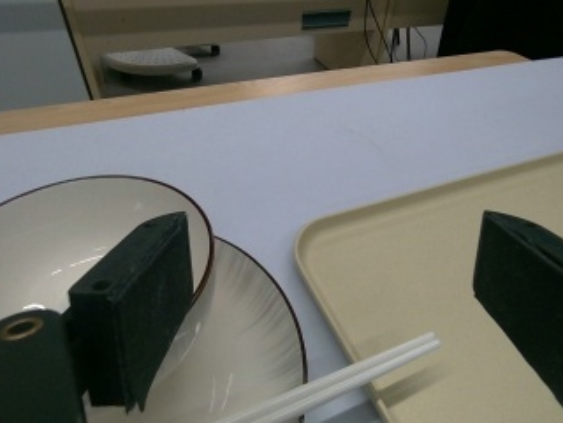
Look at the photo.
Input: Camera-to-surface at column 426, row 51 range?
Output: 175.0 cm
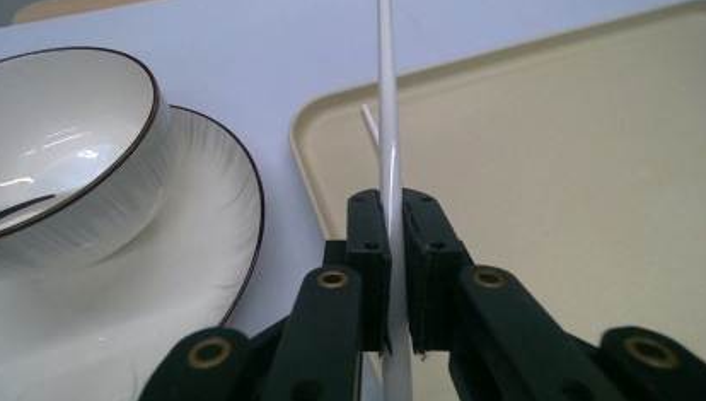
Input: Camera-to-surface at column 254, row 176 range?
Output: 18.5 cm
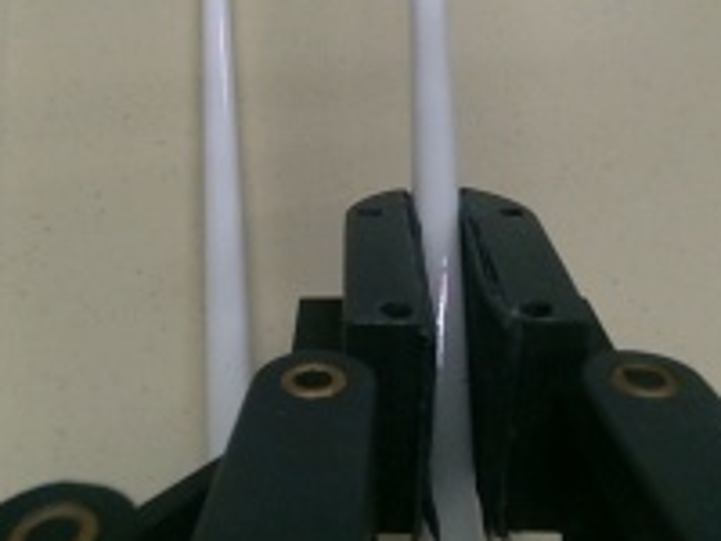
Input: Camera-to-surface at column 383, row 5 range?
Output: 16.0 cm
